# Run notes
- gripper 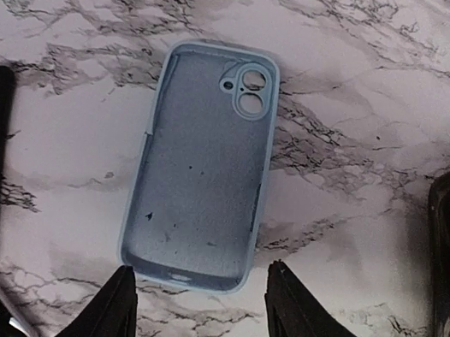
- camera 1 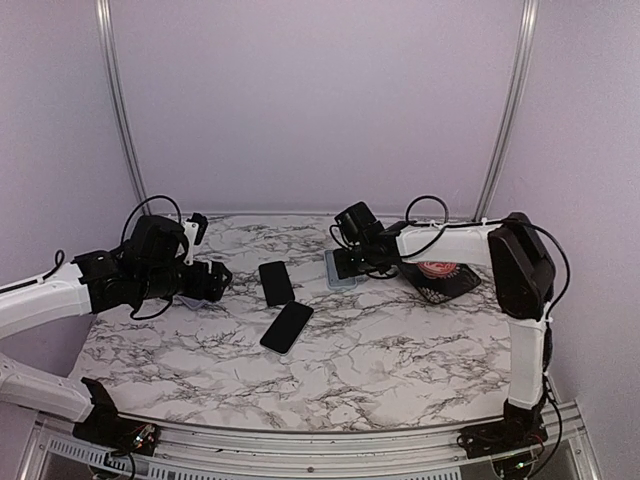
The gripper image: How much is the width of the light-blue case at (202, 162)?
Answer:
Around 3.0 inches across.
